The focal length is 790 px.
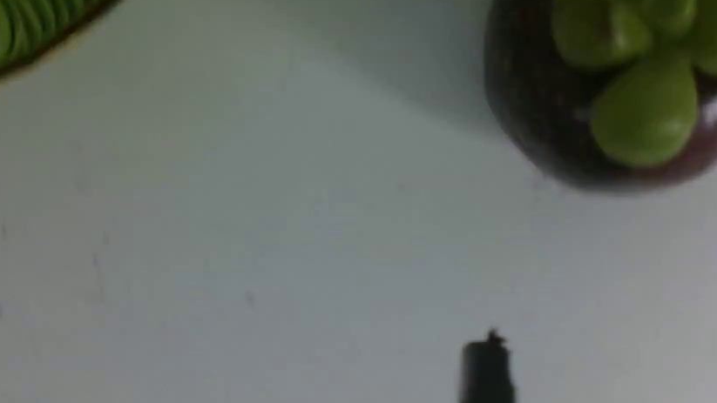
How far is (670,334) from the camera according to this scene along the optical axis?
226 mm

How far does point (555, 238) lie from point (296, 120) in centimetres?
7.9

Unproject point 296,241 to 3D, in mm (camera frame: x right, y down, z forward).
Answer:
(-18, 11, 224)

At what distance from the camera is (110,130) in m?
0.220

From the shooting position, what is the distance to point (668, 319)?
22.5cm

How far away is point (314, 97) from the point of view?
8.57 inches

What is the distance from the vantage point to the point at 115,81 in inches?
8.59

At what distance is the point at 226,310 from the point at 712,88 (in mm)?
139

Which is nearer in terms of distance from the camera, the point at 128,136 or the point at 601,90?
the point at 601,90

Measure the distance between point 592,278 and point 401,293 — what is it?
5.4cm

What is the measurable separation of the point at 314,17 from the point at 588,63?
8.2 cm

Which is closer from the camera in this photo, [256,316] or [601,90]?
[601,90]

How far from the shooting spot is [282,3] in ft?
0.701

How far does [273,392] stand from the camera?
0.231 m

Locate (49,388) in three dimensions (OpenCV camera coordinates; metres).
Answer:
(-0.091, 0.055, 0.233)

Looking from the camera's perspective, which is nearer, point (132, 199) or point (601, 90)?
point (601, 90)

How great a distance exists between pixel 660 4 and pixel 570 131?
31 millimetres

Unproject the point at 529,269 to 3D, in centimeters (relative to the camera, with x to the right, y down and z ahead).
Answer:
(4.8, 1.9, 22.4)

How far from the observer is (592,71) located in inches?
6.42

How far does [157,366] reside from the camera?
231 millimetres
